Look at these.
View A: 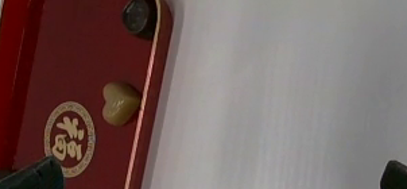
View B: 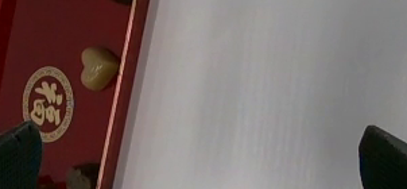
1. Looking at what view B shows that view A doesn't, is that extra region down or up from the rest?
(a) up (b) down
b
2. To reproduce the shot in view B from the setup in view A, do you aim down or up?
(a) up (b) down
b
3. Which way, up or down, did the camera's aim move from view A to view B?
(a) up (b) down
b
